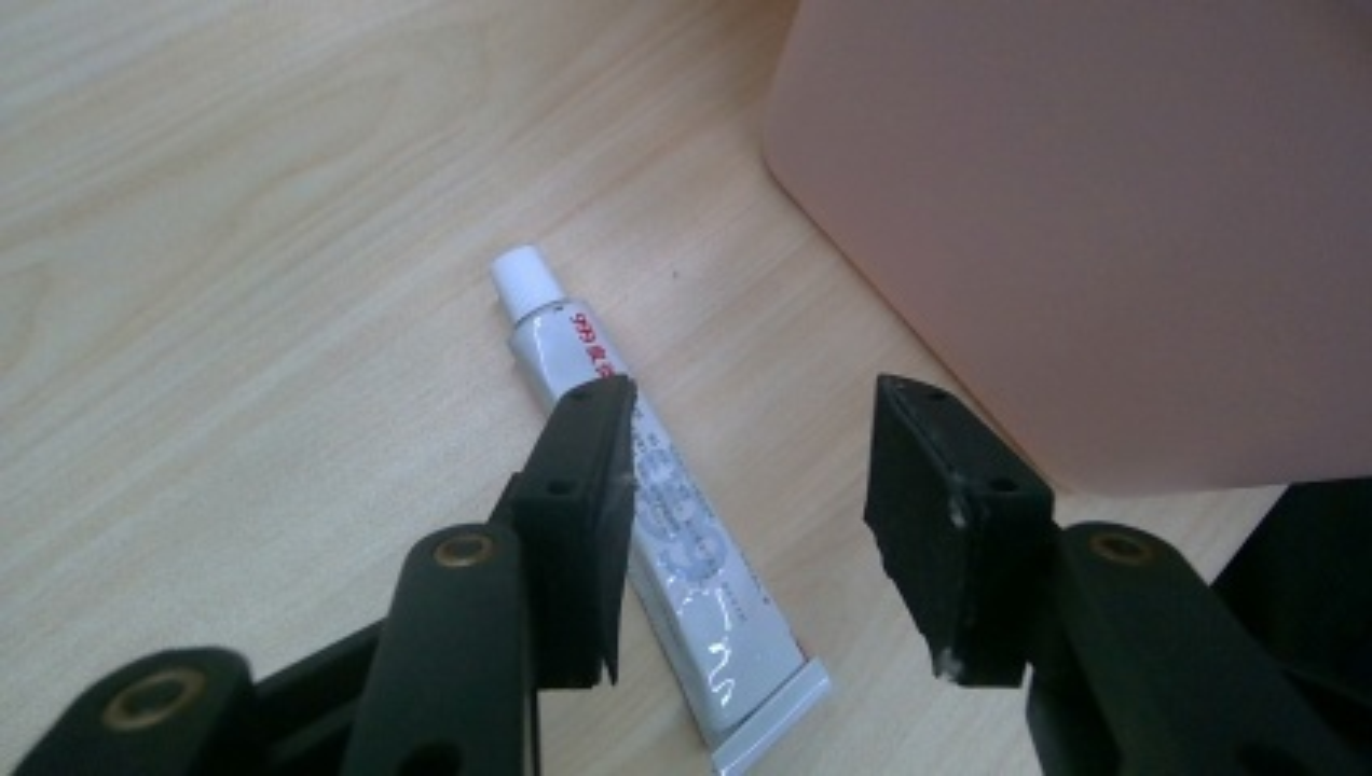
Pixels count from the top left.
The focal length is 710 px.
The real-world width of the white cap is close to 1.3 centimetres.
